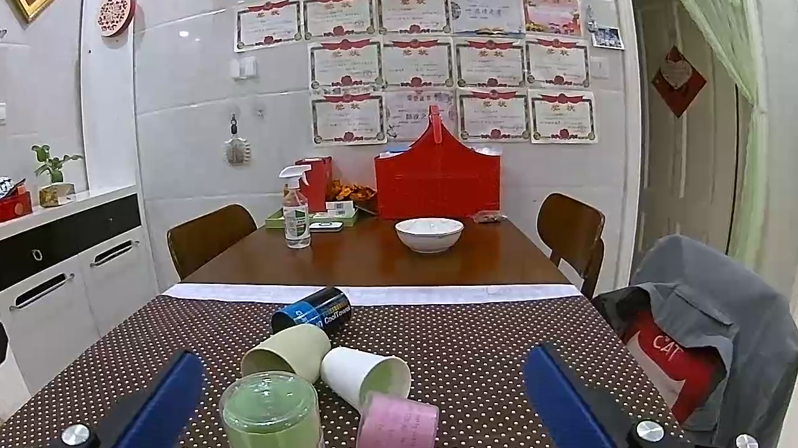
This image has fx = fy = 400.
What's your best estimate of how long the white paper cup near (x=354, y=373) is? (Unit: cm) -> Approx. 10.2 cm
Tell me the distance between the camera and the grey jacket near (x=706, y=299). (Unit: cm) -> Approx. 54.1 cm
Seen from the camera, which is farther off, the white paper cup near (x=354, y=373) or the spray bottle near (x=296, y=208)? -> The spray bottle
